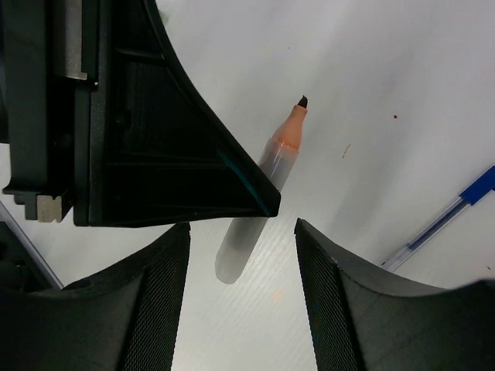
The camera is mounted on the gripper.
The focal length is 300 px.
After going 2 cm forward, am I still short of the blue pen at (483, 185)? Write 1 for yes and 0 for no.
1
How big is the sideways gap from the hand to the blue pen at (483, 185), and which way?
6.4 in to the right
